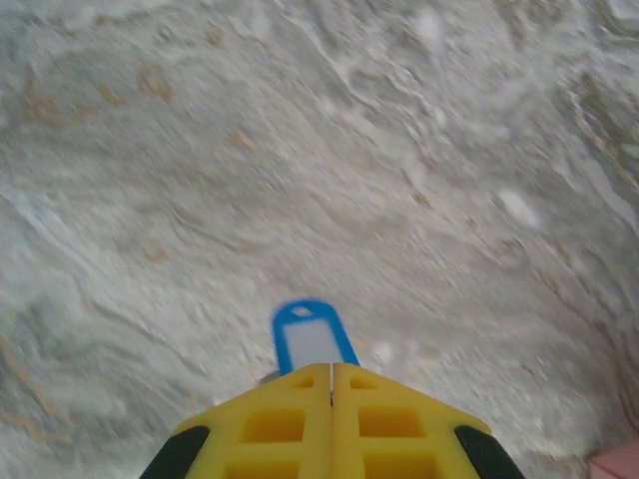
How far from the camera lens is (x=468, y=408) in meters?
0.219

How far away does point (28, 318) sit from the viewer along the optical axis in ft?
0.519

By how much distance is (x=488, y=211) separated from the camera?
219 millimetres

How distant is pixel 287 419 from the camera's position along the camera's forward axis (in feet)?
0.233

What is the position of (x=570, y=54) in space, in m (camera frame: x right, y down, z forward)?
(0.148, -0.112, 0.233)

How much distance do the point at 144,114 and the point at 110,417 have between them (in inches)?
5.20

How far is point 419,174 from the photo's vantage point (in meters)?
0.206

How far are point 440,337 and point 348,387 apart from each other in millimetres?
150

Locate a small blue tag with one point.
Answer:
(312, 334)

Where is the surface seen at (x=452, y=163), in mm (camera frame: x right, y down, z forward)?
(70, -42, 212)

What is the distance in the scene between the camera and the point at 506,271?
8.81 inches

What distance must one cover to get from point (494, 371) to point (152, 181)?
20.7cm

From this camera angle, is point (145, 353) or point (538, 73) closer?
point (145, 353)

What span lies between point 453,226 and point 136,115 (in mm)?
165

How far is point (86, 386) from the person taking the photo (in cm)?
16.5

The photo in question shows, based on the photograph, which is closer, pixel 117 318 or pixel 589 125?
pixel 117 318

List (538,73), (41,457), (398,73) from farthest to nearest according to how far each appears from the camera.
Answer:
(538,73), (398,73), (41,457)

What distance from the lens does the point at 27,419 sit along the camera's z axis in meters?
0.159
